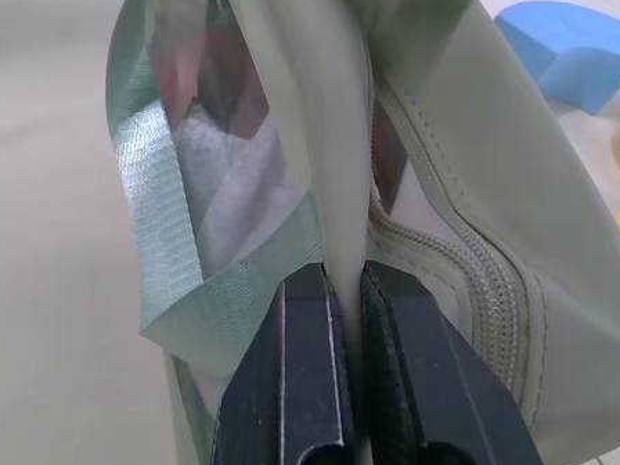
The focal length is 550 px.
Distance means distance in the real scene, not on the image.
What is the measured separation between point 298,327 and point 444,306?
42 millimetres

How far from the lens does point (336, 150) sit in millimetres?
101

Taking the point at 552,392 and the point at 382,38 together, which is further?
the point at 382,38

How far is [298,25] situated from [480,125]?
0.048 m

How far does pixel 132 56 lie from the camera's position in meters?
0.189

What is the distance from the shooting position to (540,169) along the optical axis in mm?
121

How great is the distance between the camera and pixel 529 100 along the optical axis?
0.423 ft

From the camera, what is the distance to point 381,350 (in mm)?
71

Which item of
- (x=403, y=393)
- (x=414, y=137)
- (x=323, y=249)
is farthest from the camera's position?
(x=414, y=137)

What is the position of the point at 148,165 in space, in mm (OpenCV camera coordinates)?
(-53, -22, 180)

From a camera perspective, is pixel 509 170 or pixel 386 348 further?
pixel 509 170

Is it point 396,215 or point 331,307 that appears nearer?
point 331,307

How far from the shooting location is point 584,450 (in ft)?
0.353

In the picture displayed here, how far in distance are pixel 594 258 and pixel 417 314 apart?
0.190ft

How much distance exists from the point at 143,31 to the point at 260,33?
8.3cm

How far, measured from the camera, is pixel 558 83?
0.409 m

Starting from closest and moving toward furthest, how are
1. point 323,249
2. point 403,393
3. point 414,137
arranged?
point 403,393 → point 323,249 → point 414,137

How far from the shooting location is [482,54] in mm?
135

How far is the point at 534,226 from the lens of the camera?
115mm

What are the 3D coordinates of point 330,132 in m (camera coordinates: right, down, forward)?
(0.004, -0.019, 0.103)

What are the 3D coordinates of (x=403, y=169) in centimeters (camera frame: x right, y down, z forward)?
(2.1, -1.4, 12.7)

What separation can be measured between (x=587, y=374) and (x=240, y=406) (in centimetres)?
7.1

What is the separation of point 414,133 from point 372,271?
0.181 ft
